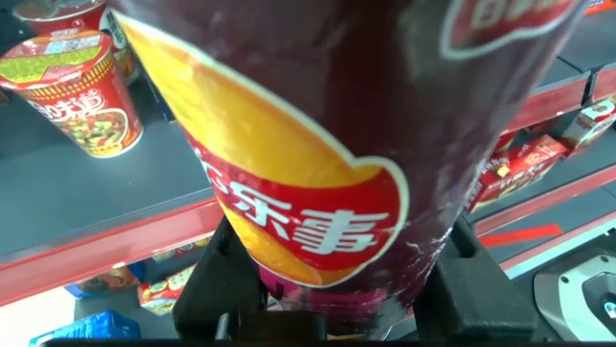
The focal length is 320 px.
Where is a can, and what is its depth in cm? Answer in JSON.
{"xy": [59, 70], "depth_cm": 25.9}
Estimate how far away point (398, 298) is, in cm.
7.6
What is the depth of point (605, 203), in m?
1.235
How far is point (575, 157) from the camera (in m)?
0.849
